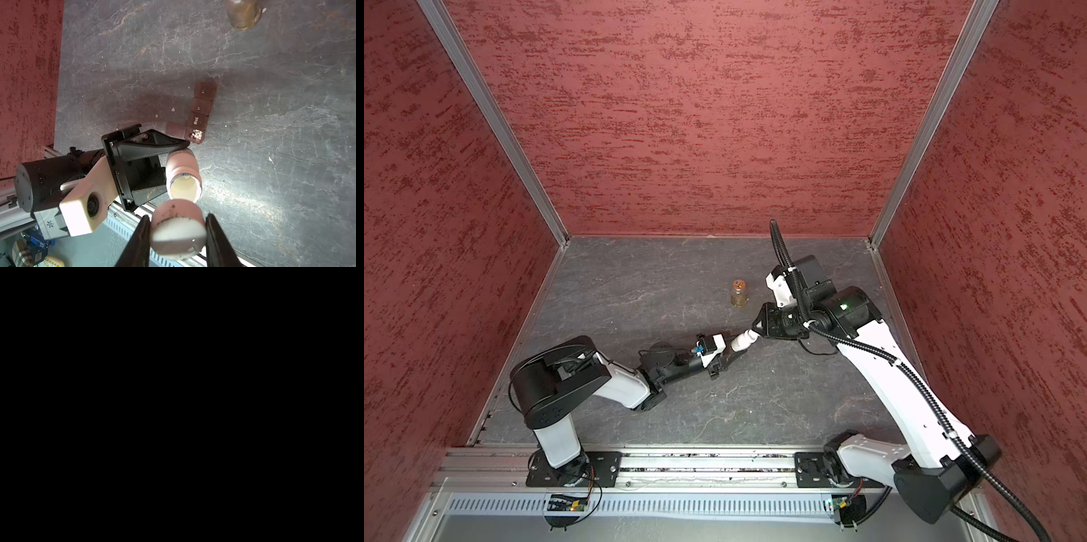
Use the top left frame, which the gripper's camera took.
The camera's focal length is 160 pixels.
Need the closer of the spot at pixel (257, 66) and the bottle at (183, 172) to the camera.
Options: the bottle at (183, 172) | the spot at pixel (257, 66)
the bottle at (183, 172)
Need to know how much deeper the spot at pixel (248, 38) is than the spot at pixel (331, 136).
Options: 0.047 metres | 0.031 metres
0.047 metres
Estimate the true distance between the spot at pixel (95, 52) and the containers at (201, 109).
Options: 0.398 metres | 0.233 metres
0.398 metres
For the spot at pixel (95, 52) and the containers at (201, 109), which is farther from the camera?
Options: the spot at pixel (95, 52) | the containers at (201, 109)
the spot at pixel (95, 52)
Could you estimate how far the spot at pixel (268, 173) is from the camera?
Options: 0.085 metres | 0.298 metres | 0.159 metres | 0.557 metres
0.298 metres
Report the depth value at the spot at pixel (254, 154).
Options: 0.500 metres | 0.188 metres | 0.307 metres | 0.115 metres
0.307 metres
